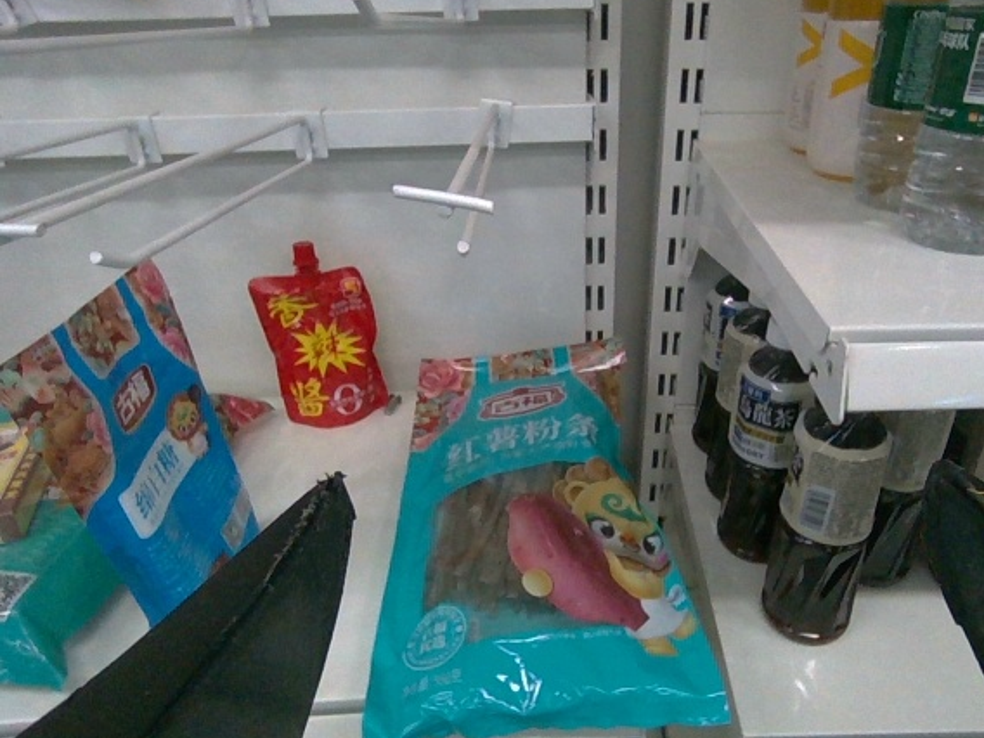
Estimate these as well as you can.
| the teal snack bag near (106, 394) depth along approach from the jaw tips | 22.8 centimetres |
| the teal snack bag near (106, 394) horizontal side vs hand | left |
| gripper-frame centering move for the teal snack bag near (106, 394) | left: 25.0 centimetres, then down: 13.6 centimetres |
